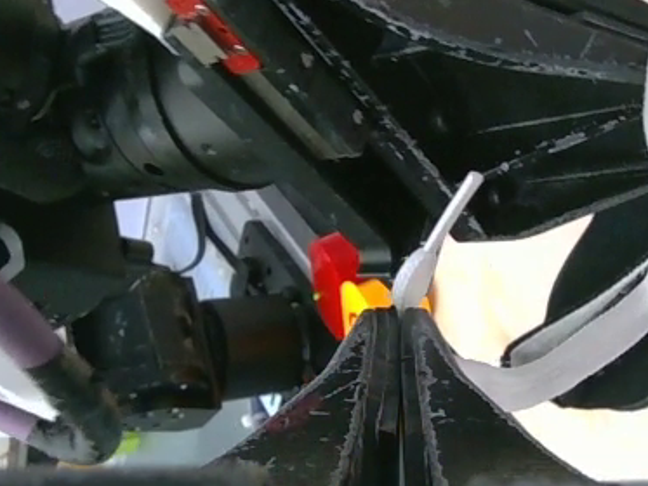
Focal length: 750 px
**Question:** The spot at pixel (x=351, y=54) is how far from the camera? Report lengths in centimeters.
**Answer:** 15 centimeters

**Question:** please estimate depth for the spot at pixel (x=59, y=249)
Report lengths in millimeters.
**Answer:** 240 millimeters

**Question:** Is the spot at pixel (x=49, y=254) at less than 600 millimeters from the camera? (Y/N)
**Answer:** Y

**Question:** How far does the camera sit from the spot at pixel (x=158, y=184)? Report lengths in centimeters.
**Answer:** 21 centimeters

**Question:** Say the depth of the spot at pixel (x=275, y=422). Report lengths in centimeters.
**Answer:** 9 centimeters

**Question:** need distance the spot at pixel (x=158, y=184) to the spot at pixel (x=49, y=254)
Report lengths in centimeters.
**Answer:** 5 centimeters

